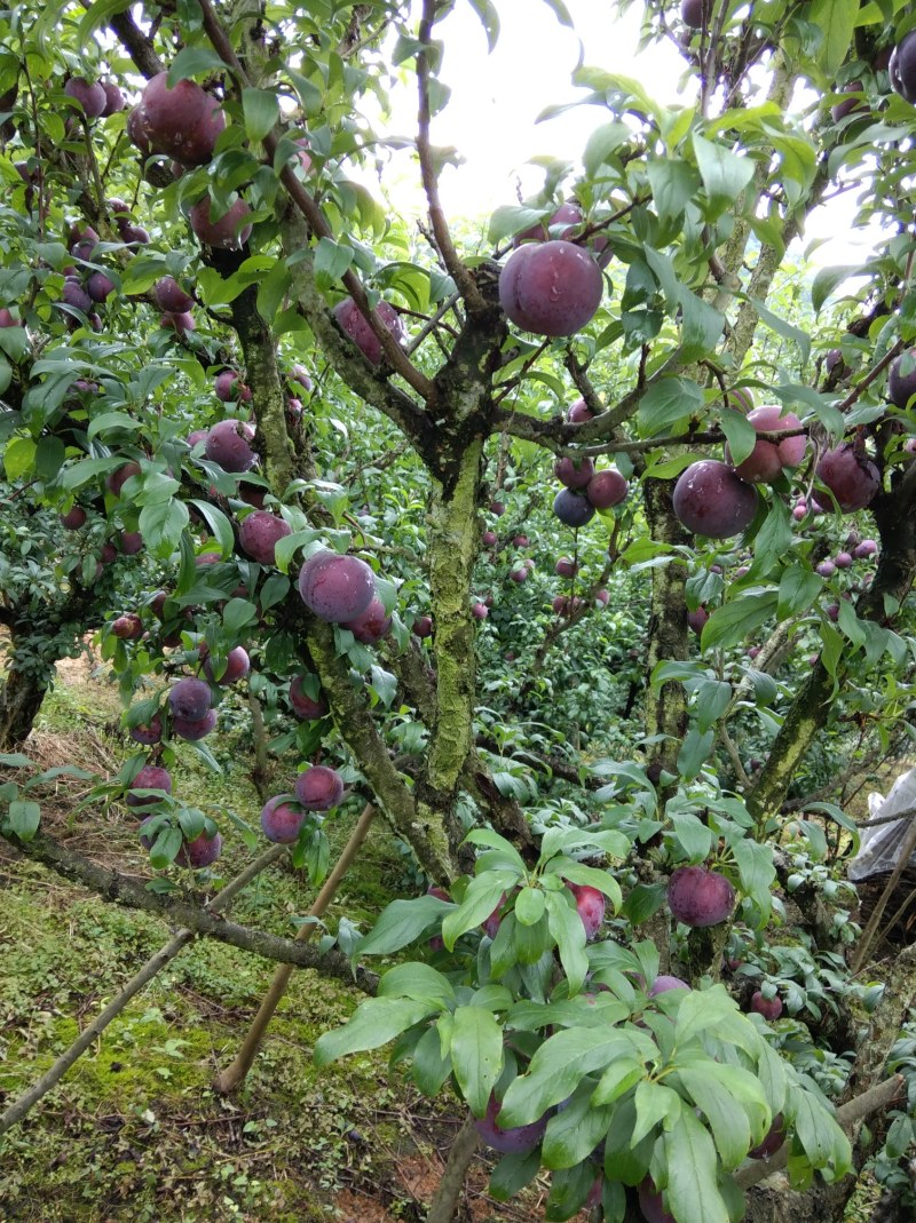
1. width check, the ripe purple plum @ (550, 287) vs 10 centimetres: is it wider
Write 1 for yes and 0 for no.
0
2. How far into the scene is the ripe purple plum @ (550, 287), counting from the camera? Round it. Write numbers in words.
fifty-three centimetres
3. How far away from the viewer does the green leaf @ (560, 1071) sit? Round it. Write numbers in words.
forty-seven centimetres
